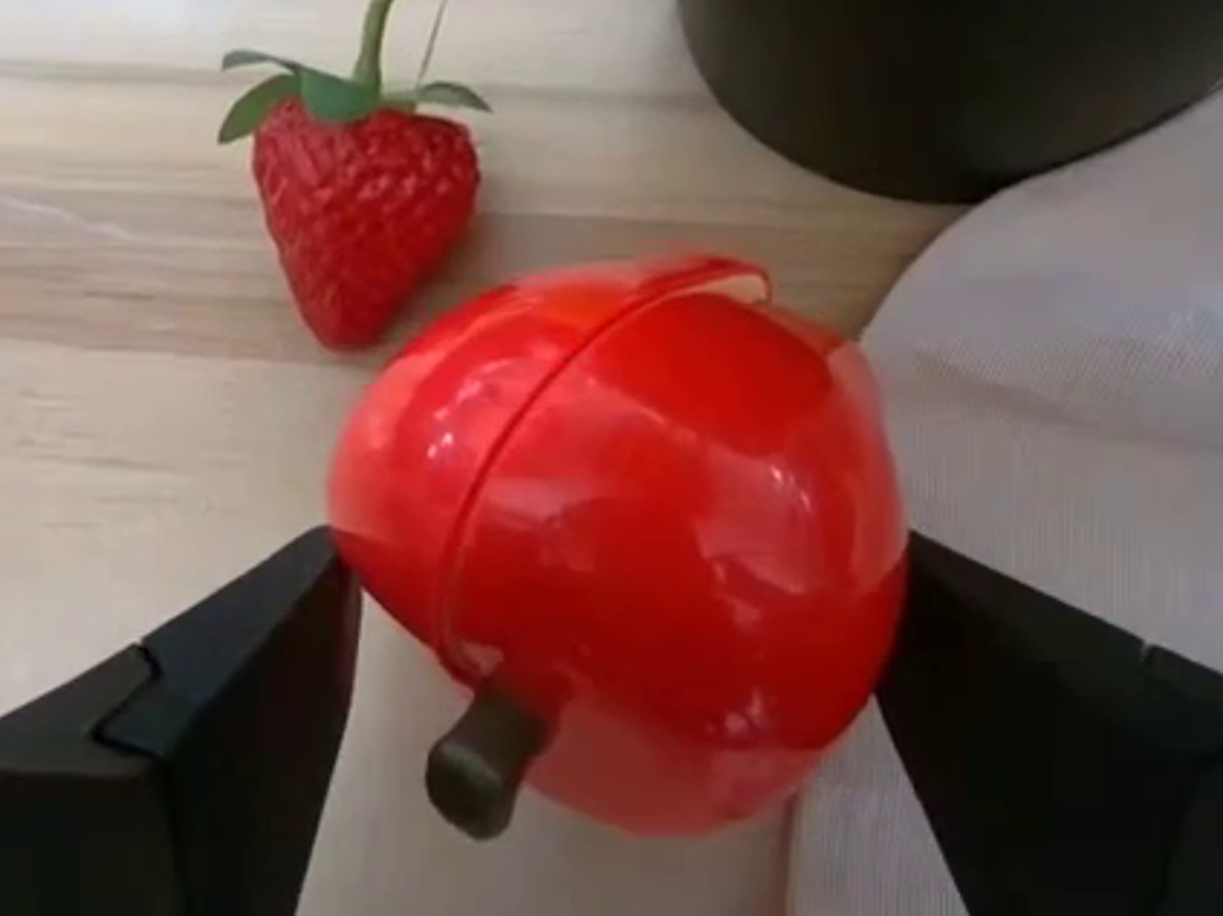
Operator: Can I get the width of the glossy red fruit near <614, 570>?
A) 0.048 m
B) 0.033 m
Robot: A)
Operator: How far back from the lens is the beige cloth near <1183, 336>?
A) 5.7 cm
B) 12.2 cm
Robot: B)
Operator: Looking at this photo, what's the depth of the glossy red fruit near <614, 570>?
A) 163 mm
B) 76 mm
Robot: B)
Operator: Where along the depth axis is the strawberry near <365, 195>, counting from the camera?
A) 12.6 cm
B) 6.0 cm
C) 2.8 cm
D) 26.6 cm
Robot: A)
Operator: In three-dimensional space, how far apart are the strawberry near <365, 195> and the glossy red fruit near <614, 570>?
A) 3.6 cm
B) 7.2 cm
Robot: B)
